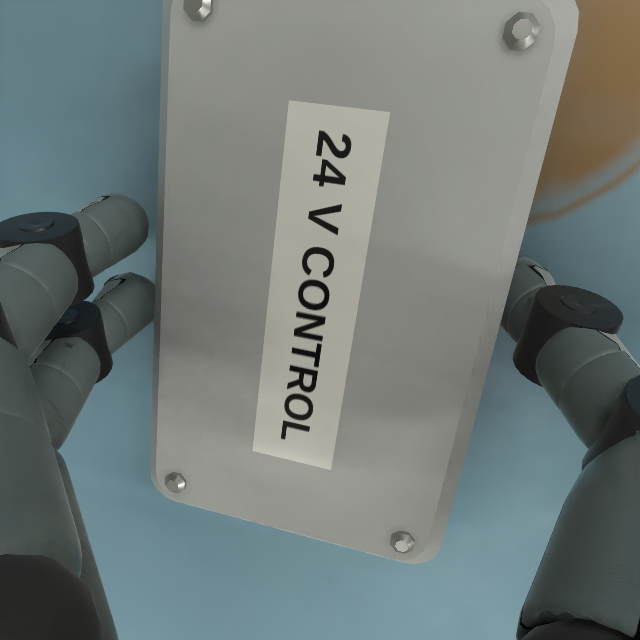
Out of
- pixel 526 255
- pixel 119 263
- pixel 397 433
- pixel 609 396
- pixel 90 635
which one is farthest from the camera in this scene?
pixel 119 263

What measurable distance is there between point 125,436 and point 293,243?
136 millimetres

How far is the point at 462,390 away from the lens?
0.330 feet

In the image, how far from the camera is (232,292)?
4.15 inches

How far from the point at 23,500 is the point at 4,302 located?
0.043 m

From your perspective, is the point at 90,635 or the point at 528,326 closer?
the point at 90,635

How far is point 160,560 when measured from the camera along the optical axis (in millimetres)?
208

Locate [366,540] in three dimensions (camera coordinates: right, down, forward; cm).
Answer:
(1.2, 5.5, 11.6)

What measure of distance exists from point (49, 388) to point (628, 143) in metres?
0.156

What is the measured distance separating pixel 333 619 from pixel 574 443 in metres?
0.123

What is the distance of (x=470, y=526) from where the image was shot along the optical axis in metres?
0.171

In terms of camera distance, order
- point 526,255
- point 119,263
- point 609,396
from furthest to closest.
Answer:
1. point 119,263
2. point 526,255
3. point 609,396

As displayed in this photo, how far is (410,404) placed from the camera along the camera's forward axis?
4.09 inches

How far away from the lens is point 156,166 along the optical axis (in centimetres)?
15.8

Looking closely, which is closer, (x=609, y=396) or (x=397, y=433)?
(x=609, y=396)

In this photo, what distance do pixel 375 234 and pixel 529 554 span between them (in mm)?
142

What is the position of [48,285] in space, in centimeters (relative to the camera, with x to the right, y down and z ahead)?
(-5.0, -0.6, 8.7)

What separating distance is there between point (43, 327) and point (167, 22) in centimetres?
6.5

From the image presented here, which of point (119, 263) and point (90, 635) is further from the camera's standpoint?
point (119, 263)

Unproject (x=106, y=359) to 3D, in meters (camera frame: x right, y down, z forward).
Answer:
(-0.053, 0.010, 0.116)

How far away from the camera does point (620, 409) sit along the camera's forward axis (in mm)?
79

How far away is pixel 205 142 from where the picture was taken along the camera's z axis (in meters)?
0.097

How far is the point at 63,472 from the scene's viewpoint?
80 millimetres
